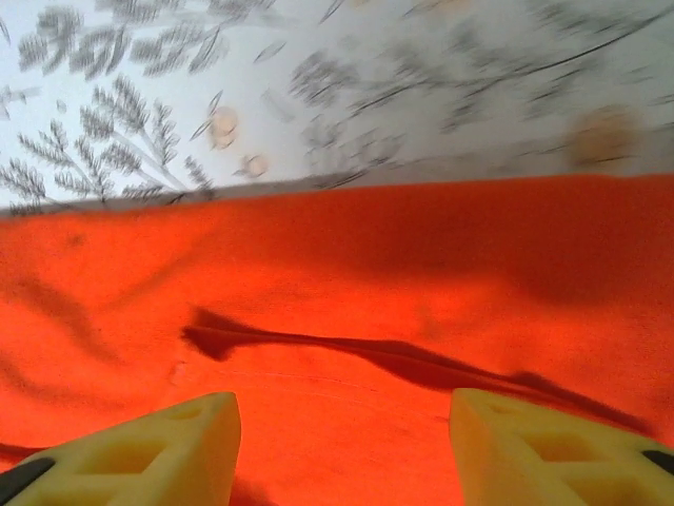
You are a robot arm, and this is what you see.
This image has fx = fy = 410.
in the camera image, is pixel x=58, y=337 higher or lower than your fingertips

higher

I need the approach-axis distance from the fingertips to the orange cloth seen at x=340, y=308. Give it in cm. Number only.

5.0

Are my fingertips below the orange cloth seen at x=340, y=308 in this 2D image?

yes

